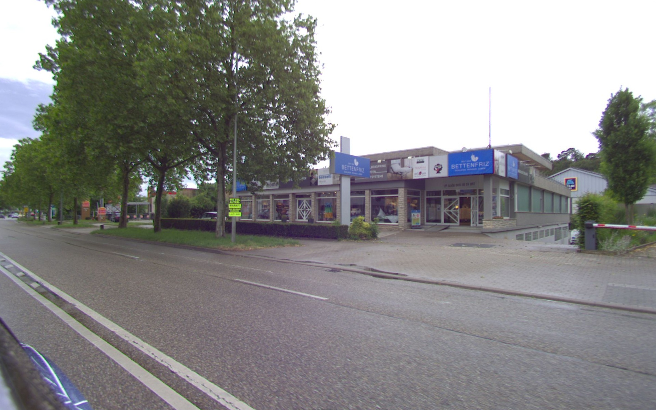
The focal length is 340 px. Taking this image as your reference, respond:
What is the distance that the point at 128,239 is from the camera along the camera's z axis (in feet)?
73.1

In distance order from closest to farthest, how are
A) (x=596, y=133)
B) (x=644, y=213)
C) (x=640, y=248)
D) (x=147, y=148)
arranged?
(x=640, y=248)
(x=147, y=148)
(x=596, y=133)
(x=644, y=213)

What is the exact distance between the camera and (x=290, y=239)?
67.3ft

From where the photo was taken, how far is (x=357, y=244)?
1693 centimetres

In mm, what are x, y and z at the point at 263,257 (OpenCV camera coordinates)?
(-2301, 2043, 13326)

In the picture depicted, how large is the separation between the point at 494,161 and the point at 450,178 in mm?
5543

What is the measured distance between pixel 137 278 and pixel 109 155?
225 inches

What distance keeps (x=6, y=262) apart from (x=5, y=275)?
9.85 ft

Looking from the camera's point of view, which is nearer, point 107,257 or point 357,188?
point 107,257

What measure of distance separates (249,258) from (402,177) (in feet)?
49.2

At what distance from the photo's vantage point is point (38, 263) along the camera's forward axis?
34.4 ft

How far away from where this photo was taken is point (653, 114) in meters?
17.9

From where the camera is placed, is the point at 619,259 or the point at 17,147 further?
the point at 17,147

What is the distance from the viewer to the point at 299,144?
60.9 feet

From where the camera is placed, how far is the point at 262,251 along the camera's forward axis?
15.1 m

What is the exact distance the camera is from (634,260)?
10.3m

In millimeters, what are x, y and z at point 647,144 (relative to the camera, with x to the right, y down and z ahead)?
(13821, -2476, 14497)

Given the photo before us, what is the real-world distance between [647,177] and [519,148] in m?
22.0

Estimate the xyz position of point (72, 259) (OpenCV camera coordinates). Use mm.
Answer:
(-8680, 1862, 11831)

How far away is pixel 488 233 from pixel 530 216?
34.0ft

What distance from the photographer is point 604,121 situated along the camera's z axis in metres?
15.4

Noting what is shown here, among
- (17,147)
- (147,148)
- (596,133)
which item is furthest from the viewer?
(17,147)

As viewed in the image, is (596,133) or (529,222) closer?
(596,133)
